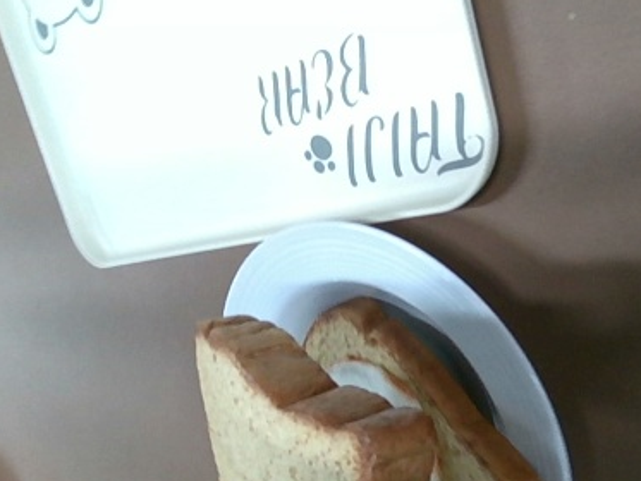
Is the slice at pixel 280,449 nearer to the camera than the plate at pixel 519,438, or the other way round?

The slice.

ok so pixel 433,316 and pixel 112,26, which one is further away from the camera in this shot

Pixel 112,26.

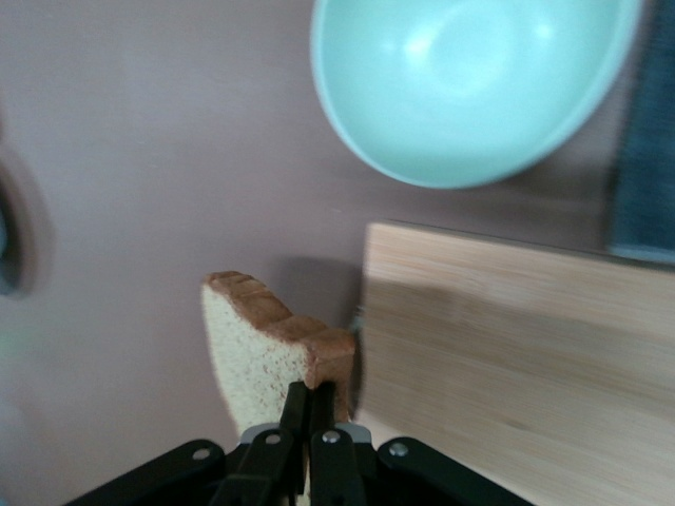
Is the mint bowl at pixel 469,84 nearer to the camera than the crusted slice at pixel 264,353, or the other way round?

The crusted slice.

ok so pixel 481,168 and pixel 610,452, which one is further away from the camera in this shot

Pixel 610,452.

